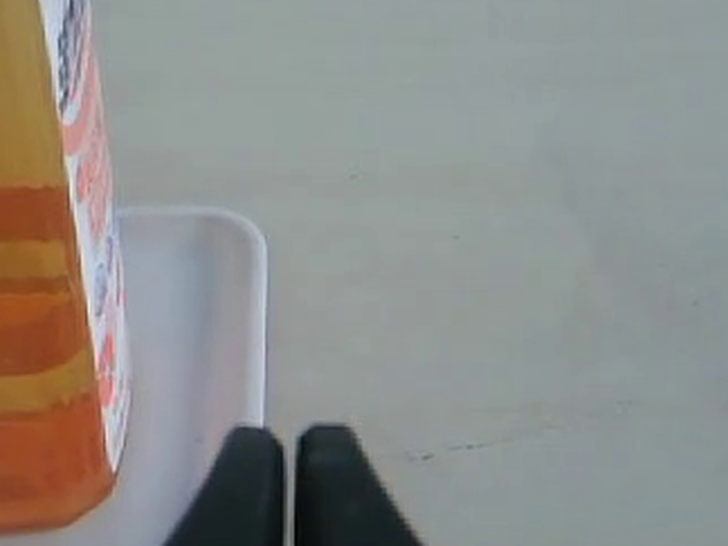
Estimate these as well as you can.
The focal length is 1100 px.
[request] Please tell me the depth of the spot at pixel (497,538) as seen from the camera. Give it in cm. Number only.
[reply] 32.6
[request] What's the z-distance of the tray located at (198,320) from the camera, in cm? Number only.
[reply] 39.8
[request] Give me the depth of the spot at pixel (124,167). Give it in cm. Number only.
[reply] 48.2
